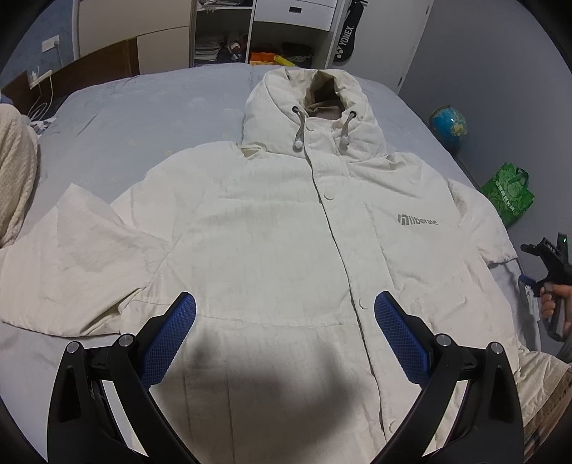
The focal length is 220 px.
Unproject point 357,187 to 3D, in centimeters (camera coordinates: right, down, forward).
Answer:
(10.8, -7.1, 31.6)

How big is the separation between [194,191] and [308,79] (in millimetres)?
359

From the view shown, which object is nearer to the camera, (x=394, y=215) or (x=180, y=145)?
(x=394, y=215)

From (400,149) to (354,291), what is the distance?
1.381 feet

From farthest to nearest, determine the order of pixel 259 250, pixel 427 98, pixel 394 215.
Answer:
pixel 427 98, pixel 394 215, pixel 259 250

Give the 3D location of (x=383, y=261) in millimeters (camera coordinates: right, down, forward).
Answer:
(121, 33, 254)

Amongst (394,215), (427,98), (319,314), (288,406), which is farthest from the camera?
(427,98)

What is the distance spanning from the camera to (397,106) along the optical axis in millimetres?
668

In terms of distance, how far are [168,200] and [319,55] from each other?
1.64 meters

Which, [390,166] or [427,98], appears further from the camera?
[427,98]

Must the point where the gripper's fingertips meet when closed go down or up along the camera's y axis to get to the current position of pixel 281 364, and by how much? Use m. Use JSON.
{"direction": "down", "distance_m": 0.080}

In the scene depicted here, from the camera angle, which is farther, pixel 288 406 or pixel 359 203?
pixel 359 203

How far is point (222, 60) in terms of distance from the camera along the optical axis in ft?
4.05

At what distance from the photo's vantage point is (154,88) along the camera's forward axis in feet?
1.69

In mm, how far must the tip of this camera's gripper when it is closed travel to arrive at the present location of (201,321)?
103

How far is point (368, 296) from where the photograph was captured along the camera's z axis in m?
0.23

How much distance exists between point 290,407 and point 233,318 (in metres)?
0.10

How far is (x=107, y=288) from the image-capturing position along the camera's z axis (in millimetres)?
162

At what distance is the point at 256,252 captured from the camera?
0.776 ft

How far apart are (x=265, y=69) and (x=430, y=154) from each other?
2.131 feet

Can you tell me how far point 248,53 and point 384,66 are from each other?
1443 millimetres

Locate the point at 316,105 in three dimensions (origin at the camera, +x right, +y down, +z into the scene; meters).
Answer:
(0.064, -0.273, 0.408)

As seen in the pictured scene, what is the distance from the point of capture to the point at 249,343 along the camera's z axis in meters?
0.18

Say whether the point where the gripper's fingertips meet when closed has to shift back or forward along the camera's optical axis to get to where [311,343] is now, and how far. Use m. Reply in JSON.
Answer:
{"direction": "forward", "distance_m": 0.059}

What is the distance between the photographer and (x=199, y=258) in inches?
8.35

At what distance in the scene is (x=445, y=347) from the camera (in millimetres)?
56

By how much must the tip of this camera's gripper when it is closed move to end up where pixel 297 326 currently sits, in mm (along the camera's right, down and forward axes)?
(12, 54, 68)
